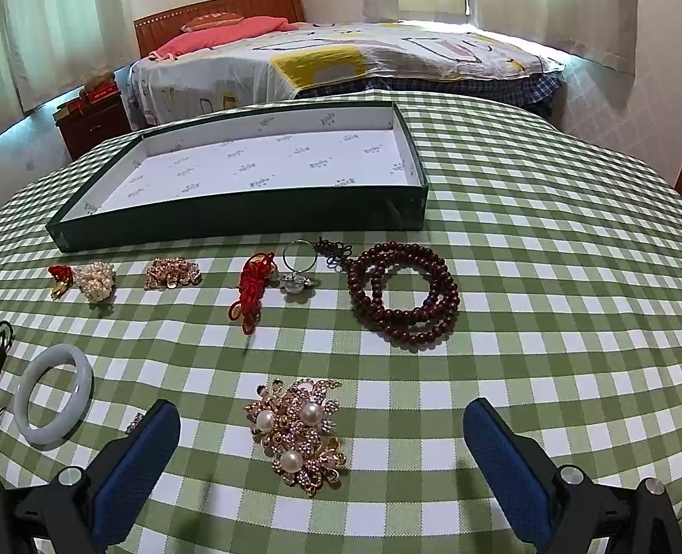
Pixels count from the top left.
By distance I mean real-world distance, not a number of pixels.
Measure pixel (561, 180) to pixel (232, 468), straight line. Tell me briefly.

Roughly 384 mm in a straight line.

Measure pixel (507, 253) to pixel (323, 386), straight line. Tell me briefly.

Roughly 155 mm in a straight line.

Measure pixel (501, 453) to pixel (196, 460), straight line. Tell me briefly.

Roughly 124 mm in a straight line.

